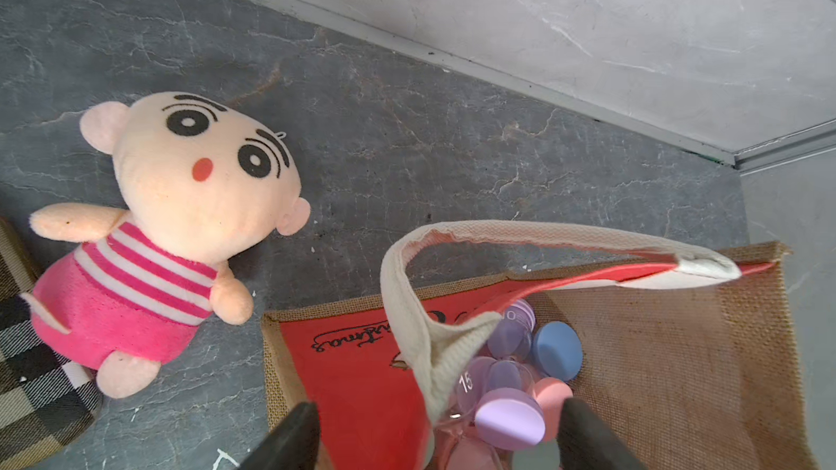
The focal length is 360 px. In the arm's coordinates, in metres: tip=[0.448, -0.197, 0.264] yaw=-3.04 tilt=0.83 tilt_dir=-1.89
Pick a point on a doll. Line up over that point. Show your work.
Doll: pixel (181, 227)
Going straight down, the gripper lands at: (323, 358)
Gap right in the image ≈ -0.101 m
Gap up in the image ≈ 0.081 m
Image right, in the arm's axes = (cos(yaw), sin(yaw)) = (cos(-3.04), sin(-3.04)) = (-0.995, -0.101)
Image up, in the arm's axes = (-sin(yaw), cos(yaw)) = (0.101, -0.995)
Move = gap right × image right + gap up × image up = -0.101 × (-0.995, -0.101) + 0.081 × (0.101, -0.995) = (0.109, -0.070) m
Goal = tip + move = (0.448, -0.197) + (0.109, -0.070) = (0.557, -0.267) m
Length of the move = √(0.109² + (-0.070)²) = 0.130 m
Lined up to begin with (within 0.02 m)? 0.130 ≥ 0.02, so no
